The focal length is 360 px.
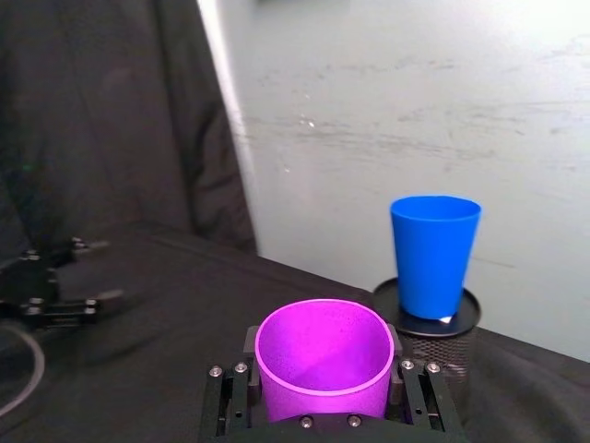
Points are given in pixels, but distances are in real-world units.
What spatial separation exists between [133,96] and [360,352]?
802 millimetres

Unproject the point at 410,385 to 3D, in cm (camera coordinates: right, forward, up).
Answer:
(4.3, 13.2, -6.0)

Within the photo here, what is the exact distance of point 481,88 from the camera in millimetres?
560

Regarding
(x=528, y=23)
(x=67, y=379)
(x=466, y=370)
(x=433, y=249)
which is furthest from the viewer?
(x=528, y=23)

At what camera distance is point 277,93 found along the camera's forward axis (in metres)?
0.845

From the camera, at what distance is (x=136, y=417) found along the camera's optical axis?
0.323m

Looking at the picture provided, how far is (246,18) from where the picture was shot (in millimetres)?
829

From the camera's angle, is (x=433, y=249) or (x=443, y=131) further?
(x=443, y=131)

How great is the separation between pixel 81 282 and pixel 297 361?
0.537 meters

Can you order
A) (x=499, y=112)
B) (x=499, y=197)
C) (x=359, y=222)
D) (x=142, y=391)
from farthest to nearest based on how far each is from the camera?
(x=359, y=222) > (x=499, y=197) > (x=499, y=112) > (x=142, y=391)

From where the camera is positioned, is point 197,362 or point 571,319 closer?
point 197,362

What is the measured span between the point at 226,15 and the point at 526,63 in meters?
0.663

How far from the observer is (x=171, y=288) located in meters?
0.538

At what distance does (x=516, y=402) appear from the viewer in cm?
30.7

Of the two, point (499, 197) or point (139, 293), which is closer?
point (139, 293)

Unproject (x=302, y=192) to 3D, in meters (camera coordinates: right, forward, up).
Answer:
(0.021, 0.890, 0.072)

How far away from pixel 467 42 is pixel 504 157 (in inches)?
7.32

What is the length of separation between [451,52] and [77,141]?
73.4 centimetres

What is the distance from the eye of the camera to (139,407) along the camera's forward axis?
334mm

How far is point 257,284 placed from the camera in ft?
1.741

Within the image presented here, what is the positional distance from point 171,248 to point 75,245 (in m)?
0.299

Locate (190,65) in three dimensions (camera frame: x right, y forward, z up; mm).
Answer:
(-244, 850, 370)

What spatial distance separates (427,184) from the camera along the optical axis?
670 millimetres
